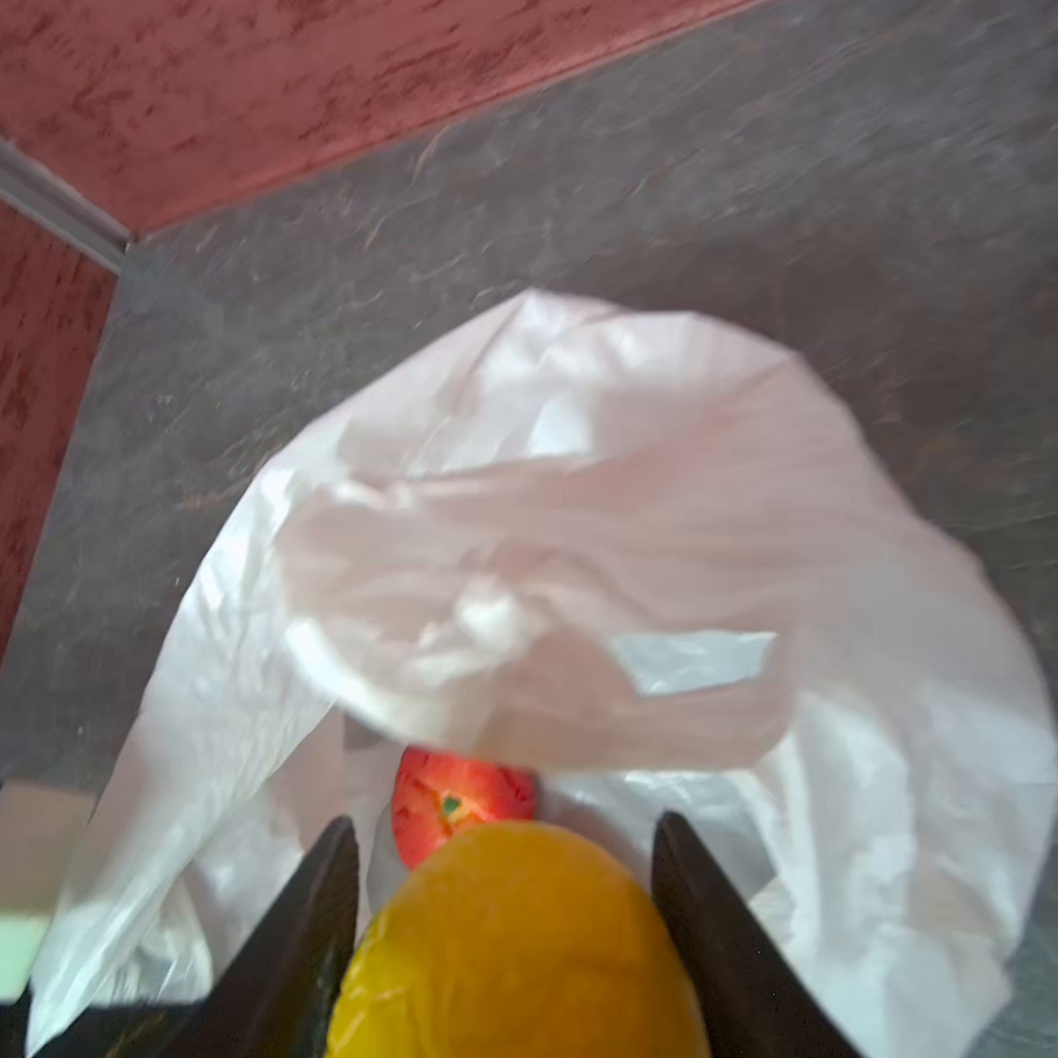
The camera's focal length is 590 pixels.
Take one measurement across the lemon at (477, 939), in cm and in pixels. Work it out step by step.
True size ≈ 3.9 cm
Edges: (363, 939), (670, 939)
Apparent size = 670 - 363 = 307 px
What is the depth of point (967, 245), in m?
0.293
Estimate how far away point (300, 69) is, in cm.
50.3
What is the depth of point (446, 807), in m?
0.268
